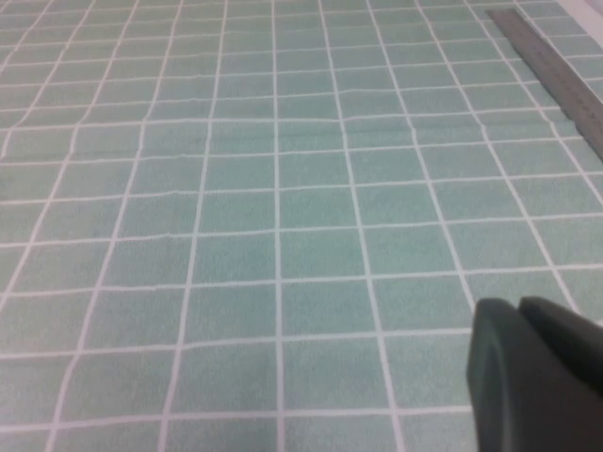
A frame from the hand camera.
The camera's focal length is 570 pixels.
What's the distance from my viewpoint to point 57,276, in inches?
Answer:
12.3
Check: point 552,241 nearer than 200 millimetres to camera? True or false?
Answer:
false
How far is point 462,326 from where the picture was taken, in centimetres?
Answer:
27.6
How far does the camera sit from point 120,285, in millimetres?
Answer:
306
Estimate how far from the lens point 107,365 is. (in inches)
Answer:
10.5
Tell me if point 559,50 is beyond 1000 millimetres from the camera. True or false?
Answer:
false
